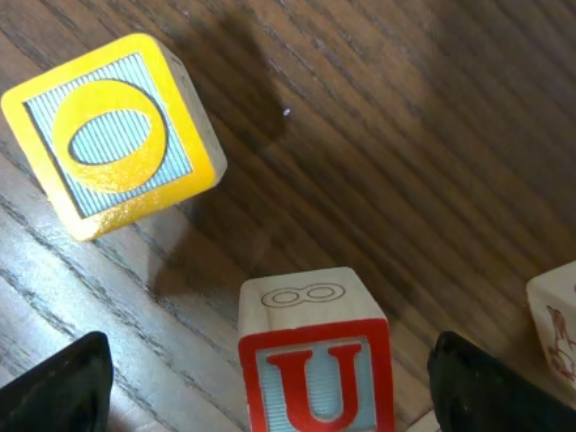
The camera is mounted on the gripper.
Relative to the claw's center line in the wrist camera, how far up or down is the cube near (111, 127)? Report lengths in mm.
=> 52 up
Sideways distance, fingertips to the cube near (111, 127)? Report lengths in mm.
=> 26 left
